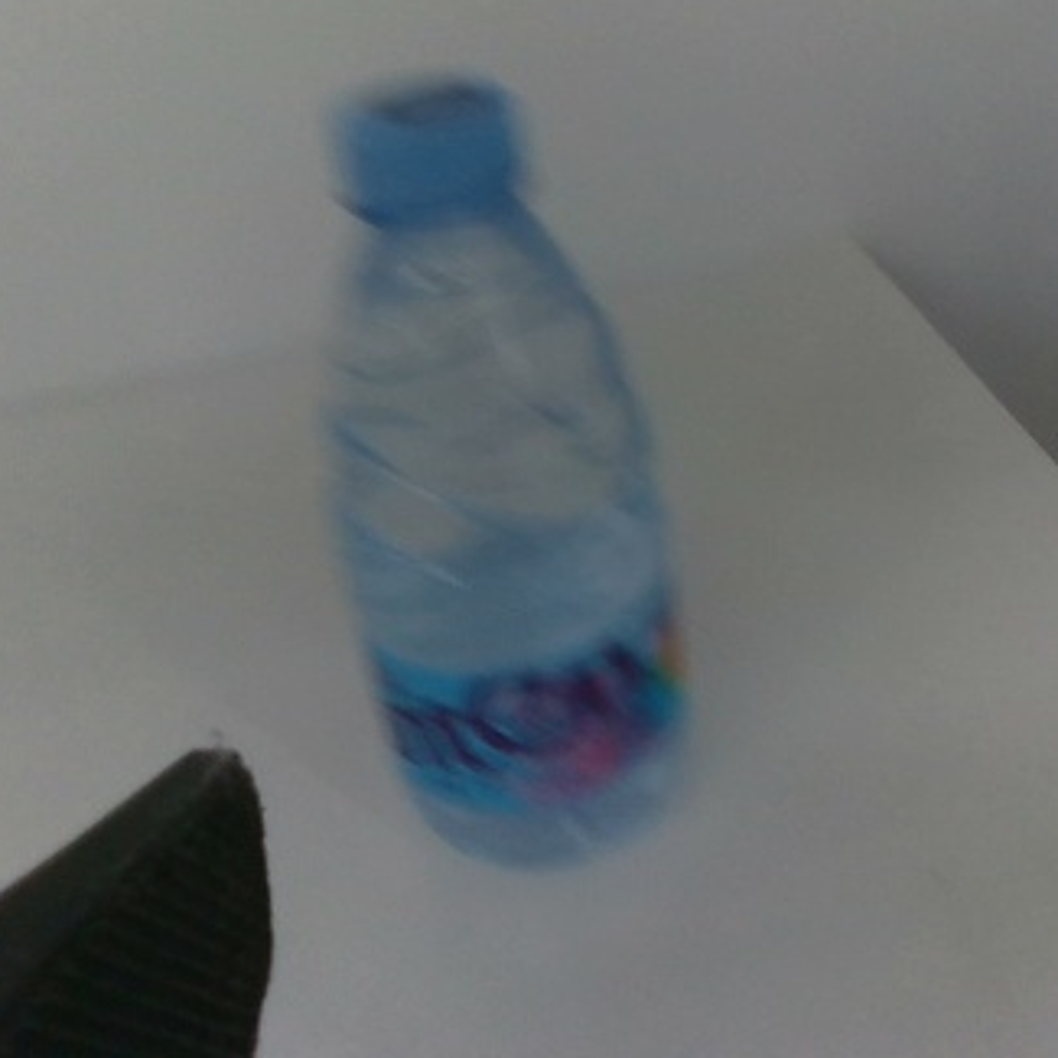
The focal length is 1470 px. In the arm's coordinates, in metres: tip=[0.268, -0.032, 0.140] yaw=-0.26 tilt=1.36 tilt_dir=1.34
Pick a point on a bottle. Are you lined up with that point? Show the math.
Bottle: at (502, 506)
Spot straight below the gripper: below the image
Error right in the image ≈ -0.037 m
Error up in the image ≈ 0.141 m
Image right, in the arm's axes = (cos(yaw), sin(yaw)) = (cos(-0.26), sin(-0.26)) = (0.966, -0.257)
Image up, in the arm's axes = (-sin(yaw), cos(yaw)) = (0.257, 0.966)
Move = error right × image right + error up × image up = -0.037 × (0.966, -0.257) + 0.141 × (0.257, 0.966) = (0.000, 0.146) m
Target = tip + move = (0.268, -0.032) + (0.000, 0.146) = (0.268, 0.114) m
Length of the move = √(0.000² + 0.146²) = 0.146 m
Lined up (within 0.02 m)? 0.146 ≥ 0.02, so no
